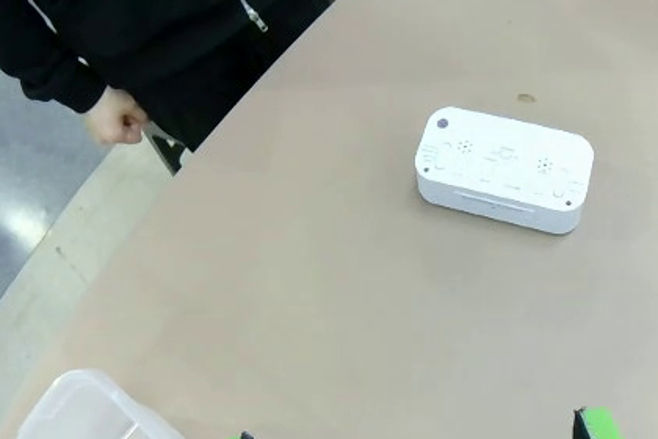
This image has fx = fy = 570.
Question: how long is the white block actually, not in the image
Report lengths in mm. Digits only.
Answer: 138

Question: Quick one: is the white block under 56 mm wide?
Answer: no

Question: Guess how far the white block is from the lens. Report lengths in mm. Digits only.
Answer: 423

